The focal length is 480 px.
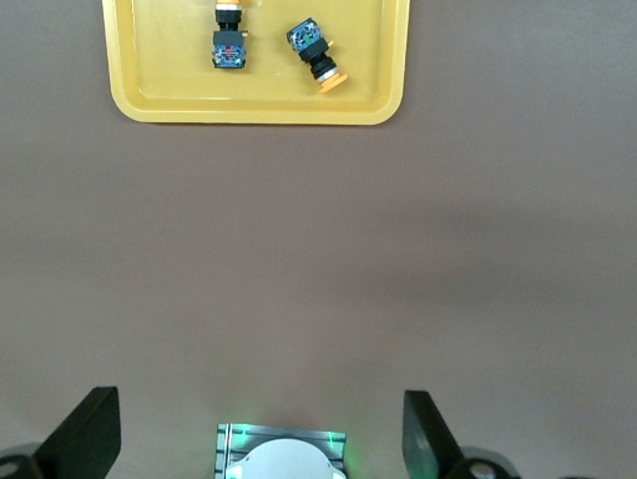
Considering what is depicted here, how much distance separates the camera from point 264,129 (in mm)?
582

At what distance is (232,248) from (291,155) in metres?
0.146

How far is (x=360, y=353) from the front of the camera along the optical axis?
2.274 ft

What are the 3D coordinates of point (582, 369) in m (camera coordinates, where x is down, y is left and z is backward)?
(0.188, -0.382, -0.716)

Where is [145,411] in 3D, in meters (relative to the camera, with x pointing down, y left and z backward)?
(0.255, 0.258, -0.713)

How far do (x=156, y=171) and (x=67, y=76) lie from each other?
15.0cm

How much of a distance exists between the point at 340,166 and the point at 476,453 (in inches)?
19.66

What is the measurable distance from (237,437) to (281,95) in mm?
506

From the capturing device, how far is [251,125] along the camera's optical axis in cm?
58.0

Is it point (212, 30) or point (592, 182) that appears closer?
point (212, 30)

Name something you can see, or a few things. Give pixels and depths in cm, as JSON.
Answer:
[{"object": "yellow tray", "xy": [259, 110], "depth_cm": 55.9}]

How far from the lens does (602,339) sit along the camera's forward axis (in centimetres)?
70.0

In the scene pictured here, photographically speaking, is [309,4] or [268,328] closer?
[309,4]

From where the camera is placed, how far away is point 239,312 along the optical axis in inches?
26.15

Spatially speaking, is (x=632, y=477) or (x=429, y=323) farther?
(x=632, y=477)

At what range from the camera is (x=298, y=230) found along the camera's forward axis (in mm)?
627

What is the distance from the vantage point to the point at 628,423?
0.753m

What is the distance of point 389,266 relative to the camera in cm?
65.0
